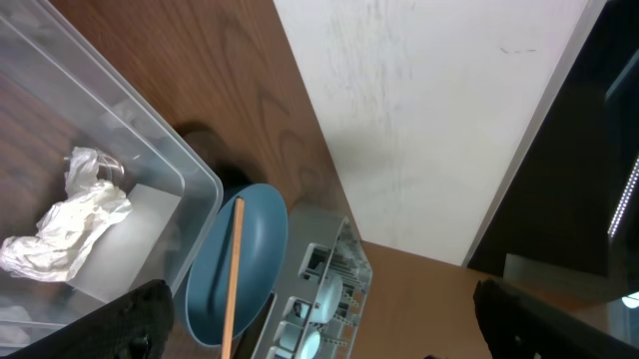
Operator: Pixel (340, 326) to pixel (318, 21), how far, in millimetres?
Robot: 626 mm.
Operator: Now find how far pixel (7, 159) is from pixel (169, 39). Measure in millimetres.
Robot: 162 mm.
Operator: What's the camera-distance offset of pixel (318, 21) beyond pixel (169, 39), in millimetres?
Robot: 140 mm.
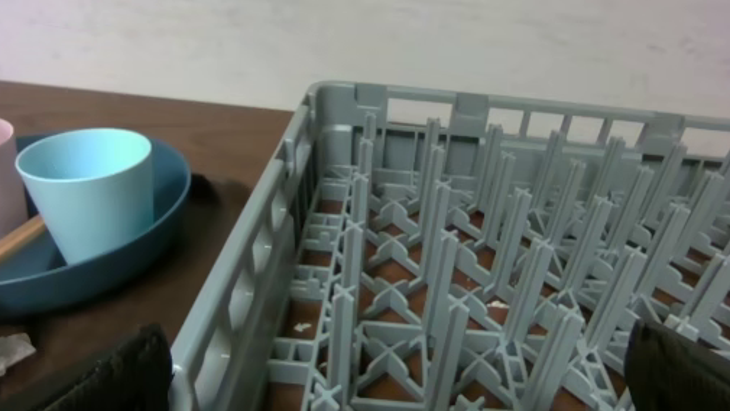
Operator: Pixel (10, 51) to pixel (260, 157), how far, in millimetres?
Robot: 387 mm.
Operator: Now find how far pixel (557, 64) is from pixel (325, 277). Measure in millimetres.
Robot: 392 mm.
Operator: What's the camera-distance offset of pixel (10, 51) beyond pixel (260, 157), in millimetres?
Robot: 105 mm.
